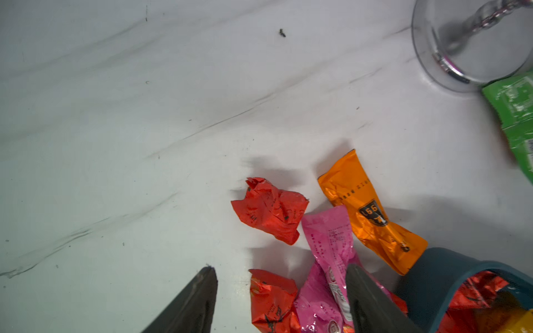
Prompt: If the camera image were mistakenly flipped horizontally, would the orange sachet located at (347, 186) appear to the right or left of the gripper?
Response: left

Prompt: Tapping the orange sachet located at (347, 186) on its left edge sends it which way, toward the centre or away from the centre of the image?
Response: away from the centre

